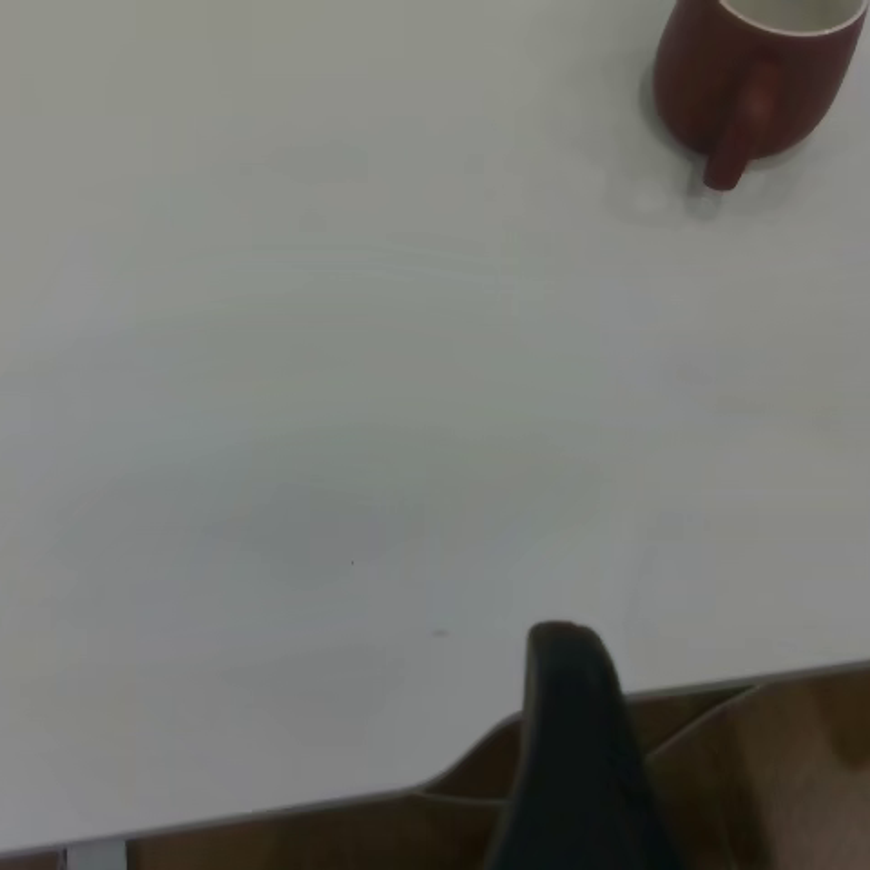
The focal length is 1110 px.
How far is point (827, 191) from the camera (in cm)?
57.2
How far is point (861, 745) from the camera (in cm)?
131.9
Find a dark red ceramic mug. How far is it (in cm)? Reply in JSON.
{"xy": [749, 71], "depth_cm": 51.3}
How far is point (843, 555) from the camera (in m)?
0.485
